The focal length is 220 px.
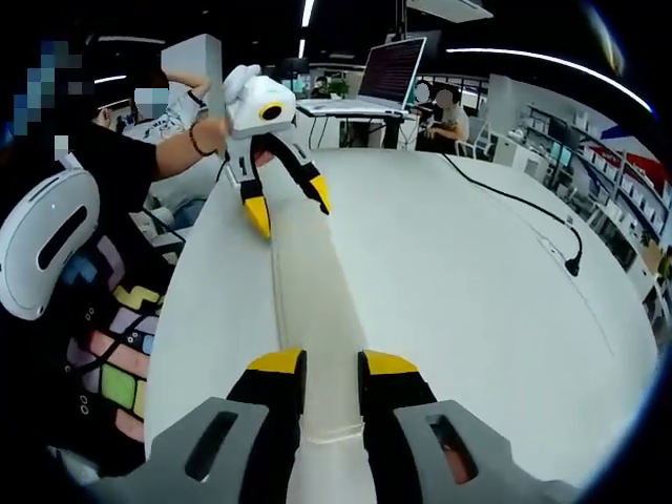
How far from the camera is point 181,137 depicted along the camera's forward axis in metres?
0.28

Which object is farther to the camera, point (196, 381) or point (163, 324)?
point (163, 324)

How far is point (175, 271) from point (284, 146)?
0.20 m

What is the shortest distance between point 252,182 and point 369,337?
19.3 cm

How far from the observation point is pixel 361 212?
0.989 feet

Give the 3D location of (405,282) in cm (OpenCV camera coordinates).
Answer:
(7.1, 3.1, 20.7)

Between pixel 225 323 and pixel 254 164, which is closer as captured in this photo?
pixel 225 323

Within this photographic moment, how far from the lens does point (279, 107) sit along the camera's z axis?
0.20 metres

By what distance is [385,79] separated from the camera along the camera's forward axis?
0.51 m

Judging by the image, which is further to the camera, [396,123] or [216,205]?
[396,123]

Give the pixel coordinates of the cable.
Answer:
(510,196)

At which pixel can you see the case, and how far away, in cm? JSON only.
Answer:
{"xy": [310, 305], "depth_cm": 17.6}

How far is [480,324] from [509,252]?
0.523 feet

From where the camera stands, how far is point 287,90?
0.614ft

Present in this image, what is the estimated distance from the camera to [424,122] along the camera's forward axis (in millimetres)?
2109

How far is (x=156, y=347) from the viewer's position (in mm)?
136

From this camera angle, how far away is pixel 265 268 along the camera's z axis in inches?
8.50

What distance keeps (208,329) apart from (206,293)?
1.62 inches

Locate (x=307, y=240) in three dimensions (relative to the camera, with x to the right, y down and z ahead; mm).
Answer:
(-28, -12, 240)
